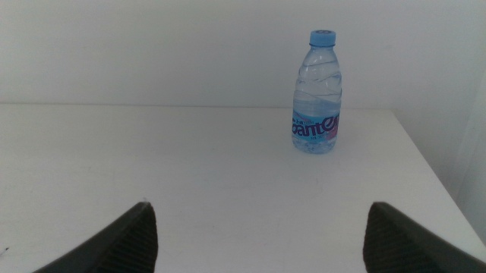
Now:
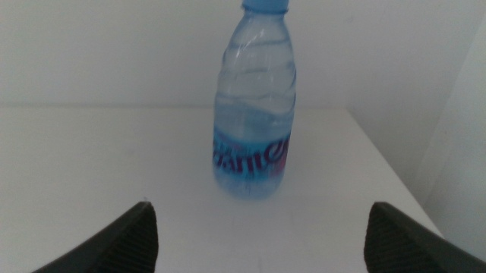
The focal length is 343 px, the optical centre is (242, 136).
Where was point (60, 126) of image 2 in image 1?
[200, 116]
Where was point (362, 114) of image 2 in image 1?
[403, 114]
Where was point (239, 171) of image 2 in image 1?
[307, 135]
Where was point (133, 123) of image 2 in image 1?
[241, 116]
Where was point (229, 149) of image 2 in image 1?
[301, 121]
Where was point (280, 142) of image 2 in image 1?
[332, 118]
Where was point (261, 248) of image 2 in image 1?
[318, 176]
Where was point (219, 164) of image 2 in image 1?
[295, 132]
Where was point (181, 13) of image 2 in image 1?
[274, 47]
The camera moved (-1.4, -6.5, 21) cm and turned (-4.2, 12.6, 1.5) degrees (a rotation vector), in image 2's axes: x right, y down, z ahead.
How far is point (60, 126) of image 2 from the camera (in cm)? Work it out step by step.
Match in image 1: (200, 116)
Lens distortion: small
Without the rotation = (200, 116) rotated by (4.2, -12.6, -1.5) degrees = (118, 91)
Shift in x = 118 − 60 = 58 px
Pixels from centre = 118 − 242 = -124 px
Depth = (focal length × move right − pixels from centre × move ahead) ÷ shift = (343 × (-1.4) − (-124) × 21) ÷ 58 = (-480.2 − (-2604)) ÷ 58 = 2123.8 ÷ 58 = 36.6 cm
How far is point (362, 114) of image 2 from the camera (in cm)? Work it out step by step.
Match in image 1: (403, 114)
Lens distortion: small
Without the rotation = (403, 114) rotated by (4.2, -12.6, -1.5) degrees = (318, 88)
Shift in x = 318 − 362 = -44 px
Pixels from centre = 318 − 242 = 76 px
Depth = (focal length × move right − pixels from centre × move ahead) ÷ shift = (343 × (-1.4) − 76 × 21) ÷ (-44) = (-480.2 − 1596) ÷ (-44) = -2076.2 ÷ (-44) = 47.2 cm
